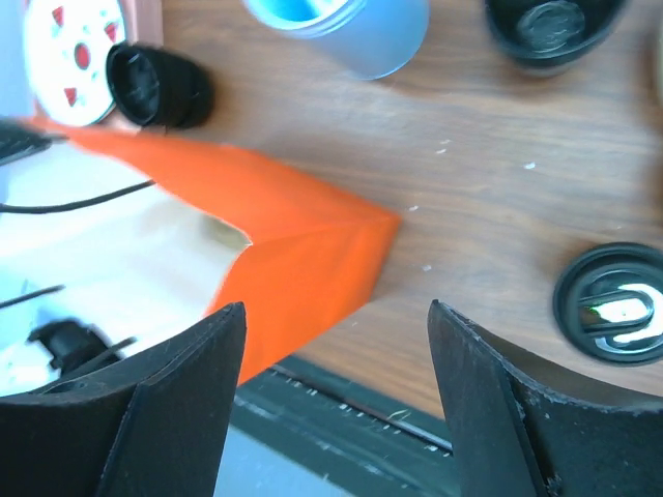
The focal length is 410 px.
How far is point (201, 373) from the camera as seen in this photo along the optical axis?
0.324 feet

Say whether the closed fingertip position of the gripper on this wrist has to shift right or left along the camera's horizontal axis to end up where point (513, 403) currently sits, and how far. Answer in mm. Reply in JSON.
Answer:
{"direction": "right", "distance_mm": 34}

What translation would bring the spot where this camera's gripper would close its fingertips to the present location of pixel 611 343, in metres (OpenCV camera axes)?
(0.191, 0.044, 0.132)

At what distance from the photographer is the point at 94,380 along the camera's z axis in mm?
75

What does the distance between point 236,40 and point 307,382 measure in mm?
433

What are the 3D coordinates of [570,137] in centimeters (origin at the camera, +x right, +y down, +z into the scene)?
(20.7, -10.6, 36.2)

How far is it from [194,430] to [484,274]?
367 mm

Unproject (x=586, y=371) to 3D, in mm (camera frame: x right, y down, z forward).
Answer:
(237, 112, 387)

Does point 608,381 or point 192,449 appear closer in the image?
point 192,449

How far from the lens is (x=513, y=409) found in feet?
0.246

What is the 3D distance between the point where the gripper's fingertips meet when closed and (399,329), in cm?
32.6

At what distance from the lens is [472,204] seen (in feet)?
1.333

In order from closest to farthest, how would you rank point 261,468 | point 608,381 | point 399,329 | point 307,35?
point 307,35, point 608,381, point 399,329, point 261,468

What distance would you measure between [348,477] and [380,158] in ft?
1.296

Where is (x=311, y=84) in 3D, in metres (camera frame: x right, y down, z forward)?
(-0.032, -0.192, 0.457)

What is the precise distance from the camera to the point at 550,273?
0.387m

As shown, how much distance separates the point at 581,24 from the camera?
1.050 feet

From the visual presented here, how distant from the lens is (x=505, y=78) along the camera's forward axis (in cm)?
37.6

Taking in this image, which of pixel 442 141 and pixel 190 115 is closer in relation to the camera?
pixel 442 141

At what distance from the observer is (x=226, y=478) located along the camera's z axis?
608mm

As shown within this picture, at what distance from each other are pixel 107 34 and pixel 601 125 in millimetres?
599

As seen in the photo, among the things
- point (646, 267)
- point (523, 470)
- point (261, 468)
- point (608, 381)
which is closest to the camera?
point (523, 470)

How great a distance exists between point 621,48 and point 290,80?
1.053 feet

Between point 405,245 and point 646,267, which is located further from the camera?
point 405,245

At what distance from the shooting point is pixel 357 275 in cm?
39.7

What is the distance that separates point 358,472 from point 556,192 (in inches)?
15.67

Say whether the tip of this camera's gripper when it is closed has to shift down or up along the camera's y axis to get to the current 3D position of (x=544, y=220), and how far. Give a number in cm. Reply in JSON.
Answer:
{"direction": "up", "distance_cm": 5.1}
